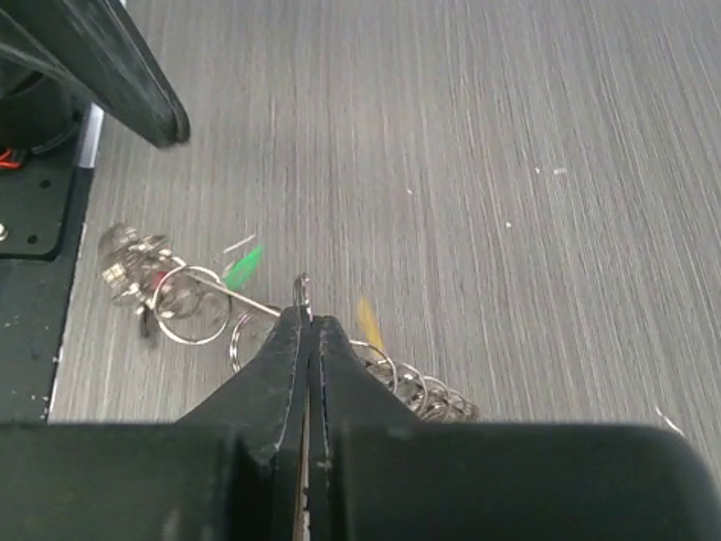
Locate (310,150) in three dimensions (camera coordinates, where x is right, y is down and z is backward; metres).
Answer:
(-0.036, -0.085, -0.419)

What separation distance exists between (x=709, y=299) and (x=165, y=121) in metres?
0.420

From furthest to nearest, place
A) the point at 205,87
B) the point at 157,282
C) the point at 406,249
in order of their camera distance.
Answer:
the point at 205,87
the point at 406,249
the point at 157,282

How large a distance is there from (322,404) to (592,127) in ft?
1.453

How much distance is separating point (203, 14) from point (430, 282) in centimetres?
27.5

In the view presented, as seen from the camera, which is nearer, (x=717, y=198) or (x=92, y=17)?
(x=92, y=17)

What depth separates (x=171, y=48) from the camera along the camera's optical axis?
43.6cm

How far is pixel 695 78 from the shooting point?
51.1cm

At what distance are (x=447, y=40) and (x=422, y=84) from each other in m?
0.053

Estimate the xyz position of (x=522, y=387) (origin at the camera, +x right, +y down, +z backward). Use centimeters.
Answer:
(9.9, 7.2, -37.5)

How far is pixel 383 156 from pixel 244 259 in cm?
12.7

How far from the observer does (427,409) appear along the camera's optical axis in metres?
0.358

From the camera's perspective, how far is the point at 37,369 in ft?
1.076

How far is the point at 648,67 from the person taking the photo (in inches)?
19.97

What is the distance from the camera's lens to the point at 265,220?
391mm

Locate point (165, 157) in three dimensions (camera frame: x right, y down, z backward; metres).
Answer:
(-0.133, -0.077, -0.398)

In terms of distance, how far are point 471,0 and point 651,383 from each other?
33.4 centimetres

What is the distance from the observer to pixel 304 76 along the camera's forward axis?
1.460 feet

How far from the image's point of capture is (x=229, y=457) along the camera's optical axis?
3.9cm

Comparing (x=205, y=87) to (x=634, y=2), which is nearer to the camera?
(x=205, y=87)

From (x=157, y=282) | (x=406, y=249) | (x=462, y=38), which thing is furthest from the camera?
(x=462, y=38)

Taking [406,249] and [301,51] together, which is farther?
[301,51]

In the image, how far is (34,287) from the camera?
1.134ft
